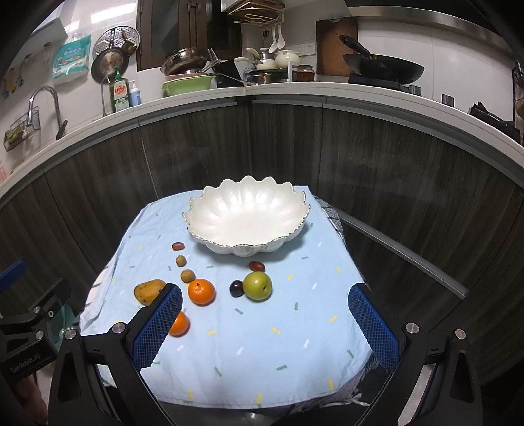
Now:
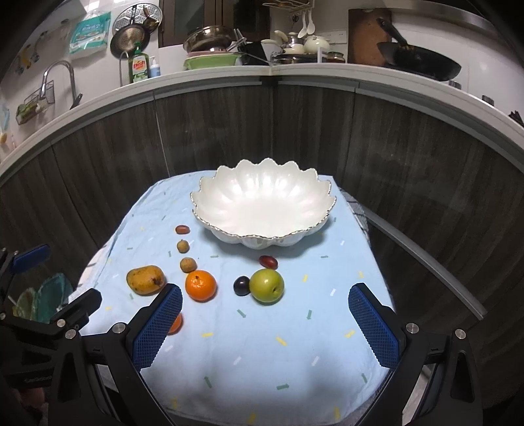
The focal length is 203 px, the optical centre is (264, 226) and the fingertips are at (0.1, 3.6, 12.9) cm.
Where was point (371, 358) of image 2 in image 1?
[355, 337]
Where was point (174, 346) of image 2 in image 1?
[184, 345]
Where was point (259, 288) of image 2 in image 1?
[251, 287]
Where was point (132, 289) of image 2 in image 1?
[140, 302]
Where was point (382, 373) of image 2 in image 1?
[366, 350]
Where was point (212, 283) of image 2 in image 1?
[211, 288]
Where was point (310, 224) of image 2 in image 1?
[289, 231]
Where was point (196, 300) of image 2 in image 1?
[199, 304]
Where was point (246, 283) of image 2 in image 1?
[240, 285]
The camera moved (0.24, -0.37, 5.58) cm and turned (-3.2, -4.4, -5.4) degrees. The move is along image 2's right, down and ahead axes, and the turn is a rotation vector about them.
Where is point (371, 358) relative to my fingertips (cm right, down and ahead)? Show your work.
In image 1: (355, 337)
Lens distortion: too large to triangulate
Depth ≈ 19.0 cm
Right of the camera ≈ 13.6 cm
Down from the camera ≈ 16.8 cm
From the fingertips = (right, down, depth) - fingertips = (13.6, 16.8, 19.0) - (0.1, 3.6, 12.9) = (13.5, 13.2, 6.1) cm
Between the fingers? no
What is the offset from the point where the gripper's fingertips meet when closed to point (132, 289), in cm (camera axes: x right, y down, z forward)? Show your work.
In image 1: (140, 302)
Lens distortion: large, but it mostly cancels out here
Without the rotation = (140, 302) rotated by (3.2, 4.4, 5.4) degrees = (157, 276)
Disparity in x = 157 - 132 = 25 px
Pixels from centre = 157 - 264 = -107 px
Depth = (focal length · move right - pixels from centre · move ahead) / disparity = (203 · 0.24 - (-107) · 5.58) / 25 = (48.72 - (-597.06)) / 25 = 645.78 / 25 = 25.8 cm
Right of the camera ≈ -20.8 cm
Down from the camera ≈ 10.0 cm
From the fingertips = (right, down, depth) - fingertips = (-20.8, 10.0, 25.8) - (0.1, 3.6, 12.9) = (-20.9, 6.4, 12.9) cm
Between the fingers? no
